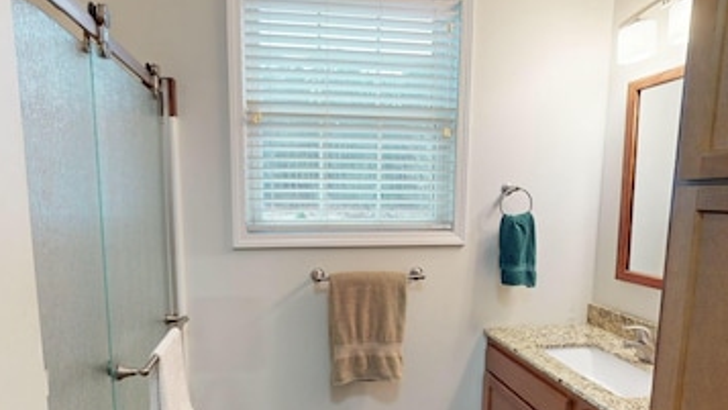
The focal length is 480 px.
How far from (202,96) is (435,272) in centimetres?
121

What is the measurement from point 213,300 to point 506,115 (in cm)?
148

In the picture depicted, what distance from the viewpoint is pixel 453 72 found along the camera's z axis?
2.11m

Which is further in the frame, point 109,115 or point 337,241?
point 337,241

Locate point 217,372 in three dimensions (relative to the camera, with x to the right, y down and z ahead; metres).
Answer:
(-0.64, 0.72, 1.96)

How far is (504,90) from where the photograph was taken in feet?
7.02

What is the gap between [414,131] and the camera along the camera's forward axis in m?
2.09

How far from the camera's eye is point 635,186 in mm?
2034

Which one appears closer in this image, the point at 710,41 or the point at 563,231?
the point at 710,41

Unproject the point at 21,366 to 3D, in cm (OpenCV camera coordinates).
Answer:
(-44, 21, 57)

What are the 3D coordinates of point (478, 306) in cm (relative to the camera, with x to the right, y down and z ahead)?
(51, 47, 216)

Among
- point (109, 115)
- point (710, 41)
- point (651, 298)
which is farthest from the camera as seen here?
point (651, 298)

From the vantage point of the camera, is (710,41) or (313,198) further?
(313,198)

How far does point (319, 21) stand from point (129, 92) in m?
0.84

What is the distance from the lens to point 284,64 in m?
1.97

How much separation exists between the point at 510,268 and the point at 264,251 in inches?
41.2

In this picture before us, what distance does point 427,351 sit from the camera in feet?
7.00

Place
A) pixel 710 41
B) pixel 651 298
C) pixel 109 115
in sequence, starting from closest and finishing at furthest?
1. pixel 710 41
2. pixel 109 115
3. pixel 651 298

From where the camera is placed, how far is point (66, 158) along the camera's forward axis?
1012mm

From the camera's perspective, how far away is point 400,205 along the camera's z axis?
2099 millimetres

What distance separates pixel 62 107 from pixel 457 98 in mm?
1521

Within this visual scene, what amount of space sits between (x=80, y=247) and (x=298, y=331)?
1.12 meters

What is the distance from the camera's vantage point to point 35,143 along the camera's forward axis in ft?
2.89
